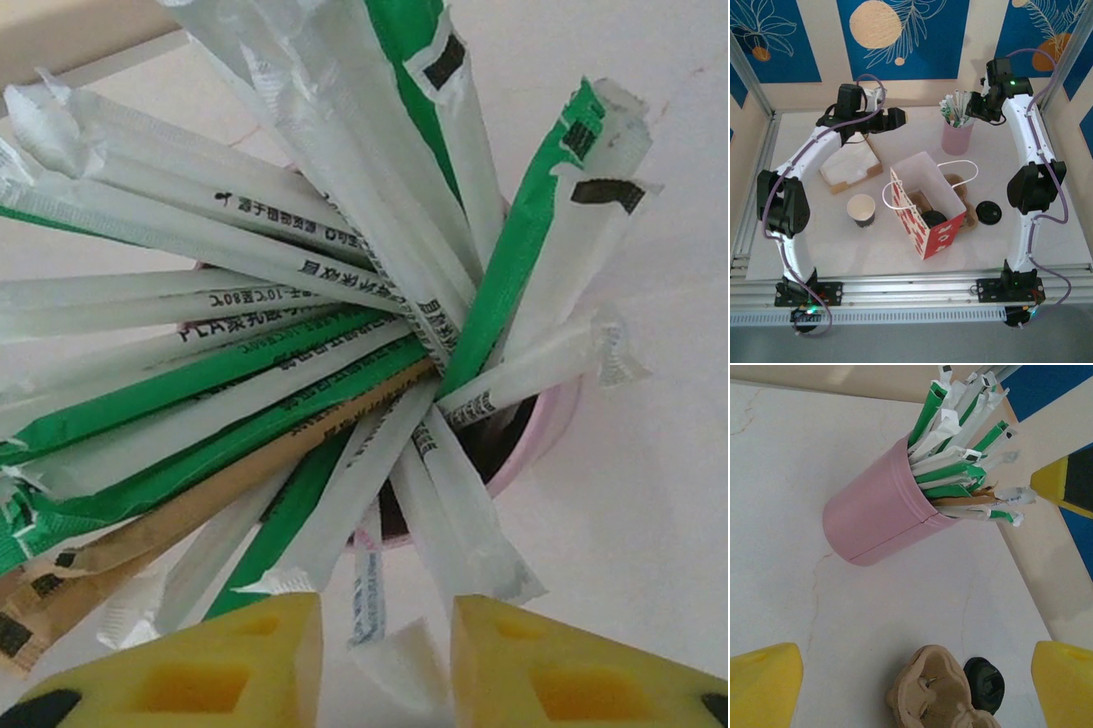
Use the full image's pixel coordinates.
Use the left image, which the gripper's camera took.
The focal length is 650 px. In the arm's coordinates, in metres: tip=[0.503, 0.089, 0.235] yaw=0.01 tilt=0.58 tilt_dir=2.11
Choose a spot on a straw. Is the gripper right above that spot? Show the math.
Straw: pixel (370, 609)
Going straight down, the gripper lands at: (439, 569)
Gap right in the image ≈ -0.014 m
Gap up in the image ≈ -0.009 m
Image right, in the arm's axes = (cos(yaw), sin(yaw)) = (cos(0.01), sin(0.01)) = (1.000, 0.010)
Image up, in the arm's axes = (-sin(yaw), cos(yaw)) = (-0.010, 1.000)
Move = gap right · image right + gap up · image up = -0.014 · (1.000, 0.010) + (-0.009) · (-0.010, 1.000) = (-0.014, -0.009) m
New position = tip + move = (0.503, 0.089) + (-0.014, -0.009) = (0.489, 0.080) m
Distance to move = √((-0.014)² + (-0.009)²) = 0.017 m
Lined up (within 0.02 m)? 0.017 < 0.02, so yes
